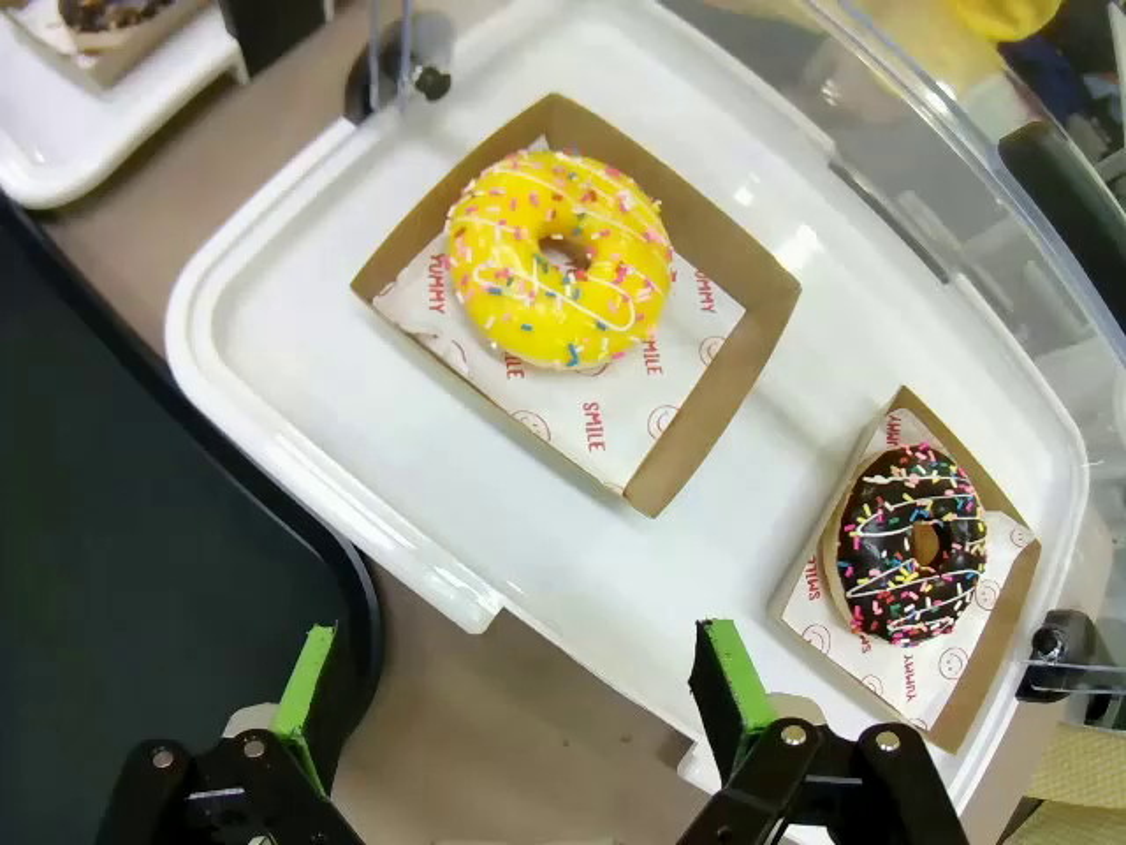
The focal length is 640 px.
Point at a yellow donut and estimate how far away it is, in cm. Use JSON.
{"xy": [553, 315], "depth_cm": 22.9}
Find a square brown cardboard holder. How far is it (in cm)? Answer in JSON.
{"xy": [709, 238], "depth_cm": 27.1}
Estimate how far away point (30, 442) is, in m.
0.21
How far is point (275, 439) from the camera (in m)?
0.22
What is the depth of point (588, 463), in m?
0.26
